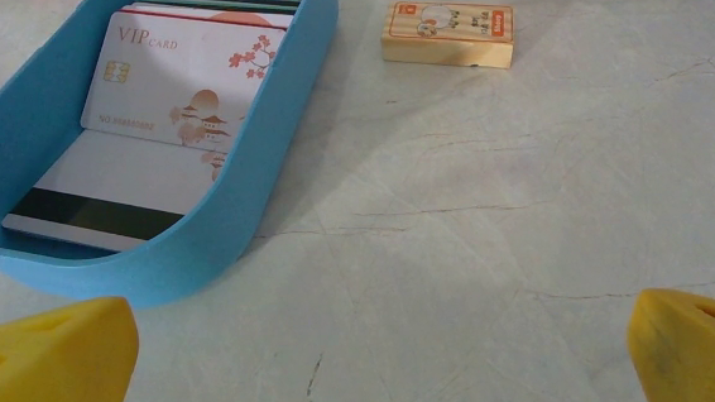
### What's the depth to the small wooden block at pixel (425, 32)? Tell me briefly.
Depth: 23.5 centimeters.

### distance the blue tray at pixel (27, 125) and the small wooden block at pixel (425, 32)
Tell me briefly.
Close to 17.1 centimeters.

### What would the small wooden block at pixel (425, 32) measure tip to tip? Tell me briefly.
6.0 centimeters end to end.

